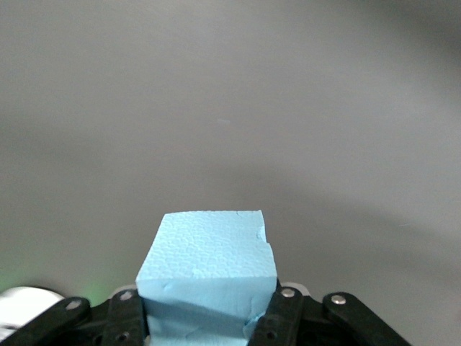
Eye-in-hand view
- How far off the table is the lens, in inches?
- 19.4 inches
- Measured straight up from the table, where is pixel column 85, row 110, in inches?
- 0.0 inches
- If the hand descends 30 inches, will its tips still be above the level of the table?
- no
